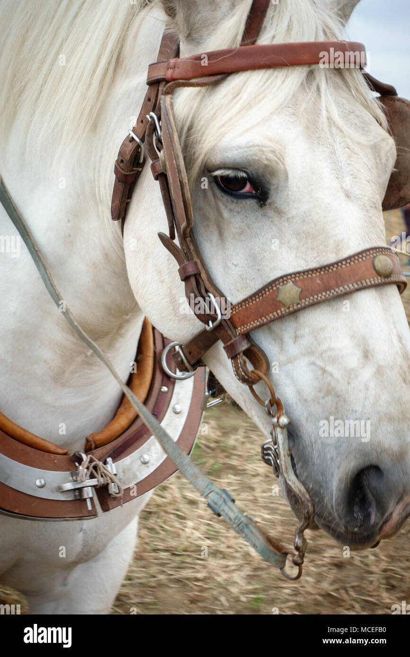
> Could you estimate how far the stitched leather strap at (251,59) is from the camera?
896mm
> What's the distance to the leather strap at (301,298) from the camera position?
861mm
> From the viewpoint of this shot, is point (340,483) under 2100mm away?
Yes
